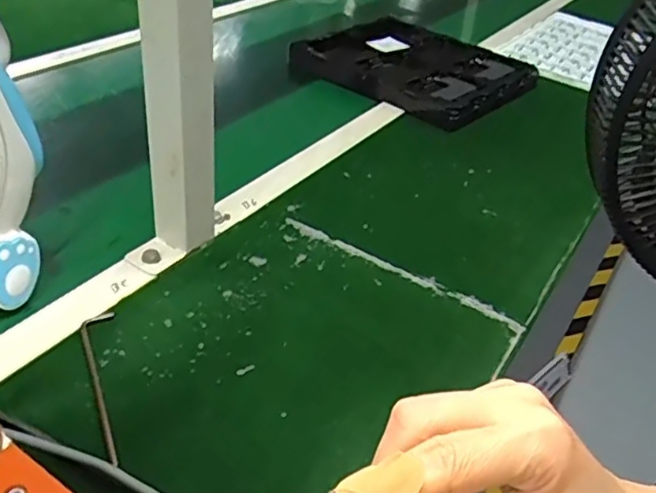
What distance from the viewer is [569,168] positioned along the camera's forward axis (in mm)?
761

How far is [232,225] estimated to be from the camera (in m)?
0.640

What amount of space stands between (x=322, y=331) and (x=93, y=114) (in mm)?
488

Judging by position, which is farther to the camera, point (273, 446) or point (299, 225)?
point (299, 225)

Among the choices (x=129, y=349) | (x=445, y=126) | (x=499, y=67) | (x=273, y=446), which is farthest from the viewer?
(x=499, y=67)

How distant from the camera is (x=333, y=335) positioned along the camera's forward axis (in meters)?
0.525

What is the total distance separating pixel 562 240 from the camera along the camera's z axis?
2.158ft

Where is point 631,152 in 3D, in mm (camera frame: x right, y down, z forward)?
(221, -68, 452)

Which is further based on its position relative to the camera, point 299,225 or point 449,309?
point 299,225

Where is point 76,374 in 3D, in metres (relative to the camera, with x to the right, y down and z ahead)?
(-0.185, 0.094, 0.463)

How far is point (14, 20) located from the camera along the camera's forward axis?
1.082 meters

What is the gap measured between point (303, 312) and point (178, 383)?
0.127m

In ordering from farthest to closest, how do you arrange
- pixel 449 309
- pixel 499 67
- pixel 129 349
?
pixel 499 67, pixel 449 309, pixel 129 349

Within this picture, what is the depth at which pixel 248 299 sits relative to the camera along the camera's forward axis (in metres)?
0.544

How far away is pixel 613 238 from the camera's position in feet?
1.666

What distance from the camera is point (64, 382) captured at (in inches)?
17.97

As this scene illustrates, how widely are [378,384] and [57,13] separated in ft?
3.090

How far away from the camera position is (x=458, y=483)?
19.2 cm

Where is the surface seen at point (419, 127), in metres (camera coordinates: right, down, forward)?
(0.123, -0.160, 0.838)

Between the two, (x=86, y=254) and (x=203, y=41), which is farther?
(x=86, y=254)

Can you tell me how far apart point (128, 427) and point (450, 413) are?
0.937ft

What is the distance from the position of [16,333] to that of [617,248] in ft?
1.598

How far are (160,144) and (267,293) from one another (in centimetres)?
15.6
